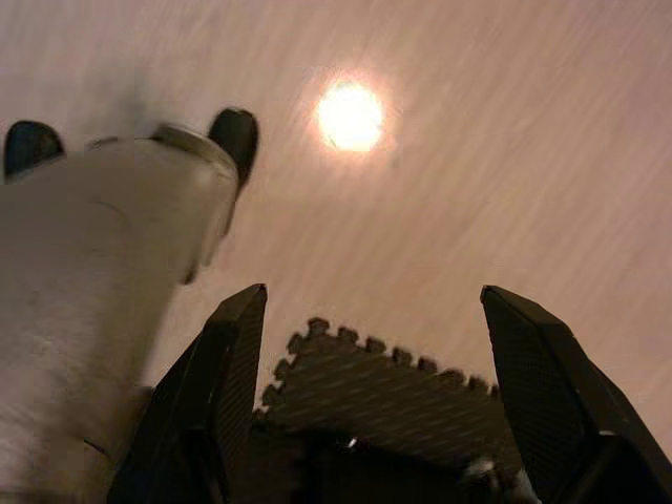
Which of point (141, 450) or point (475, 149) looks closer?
point (141, 450)

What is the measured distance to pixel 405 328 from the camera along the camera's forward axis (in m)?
0.685

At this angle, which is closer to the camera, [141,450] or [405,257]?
[141,450]

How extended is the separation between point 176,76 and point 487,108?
0.437 m

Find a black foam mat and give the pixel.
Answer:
(387, 389)

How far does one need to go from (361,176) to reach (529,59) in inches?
11.70

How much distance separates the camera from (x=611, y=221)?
69.0 centimetres

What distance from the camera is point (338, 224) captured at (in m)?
0.630

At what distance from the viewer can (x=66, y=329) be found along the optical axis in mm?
100

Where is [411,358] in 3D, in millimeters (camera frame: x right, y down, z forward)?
(122, 183, 693)

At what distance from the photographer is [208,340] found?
0.080m

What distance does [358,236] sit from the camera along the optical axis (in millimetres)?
639

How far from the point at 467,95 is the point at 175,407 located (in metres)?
0.638

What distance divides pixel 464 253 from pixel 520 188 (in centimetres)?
13.1

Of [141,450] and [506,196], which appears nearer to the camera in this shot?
[141,450]

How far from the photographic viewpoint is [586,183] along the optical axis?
0.668 m

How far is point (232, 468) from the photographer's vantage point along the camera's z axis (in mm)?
74

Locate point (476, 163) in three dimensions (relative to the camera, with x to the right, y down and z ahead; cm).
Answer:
(21.3, -12.6, 64.5)
